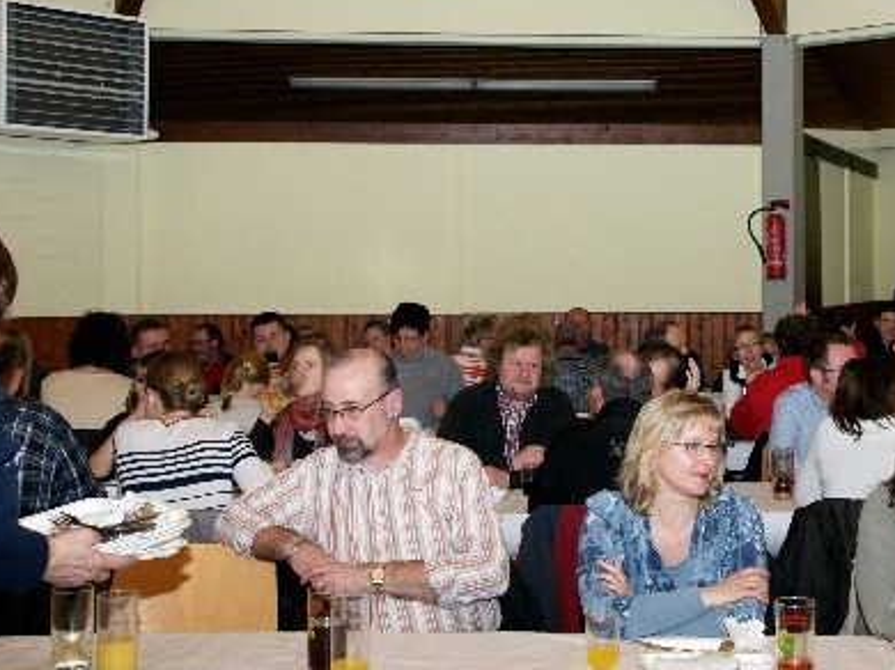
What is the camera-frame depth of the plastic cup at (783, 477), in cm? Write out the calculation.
Opposite edges: (781, 448), (784, 499)
Actual span across the line of sight ≈ 16.1 cm
Span in pixels = √((784 − 781)² + (499 − 448)²) = 51 px
Focal length ≈ 1380 px
Distance = focal length × actual span ÷ span in pixels = 1380 × 16.1 ÷ 51 = 435.6 cm
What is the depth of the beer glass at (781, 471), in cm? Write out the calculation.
Opposite edges: (780, 448), (783, 500)
Actual span across the line of sight ≈ 16.3 cm
Span in pixels = √((783 − 780)² + (500 − 448)²) = 52 px
Distance = focal length × actual span ÷ span in pixels = 1380 × 16.3 ÷ 52 = 432.6 cm
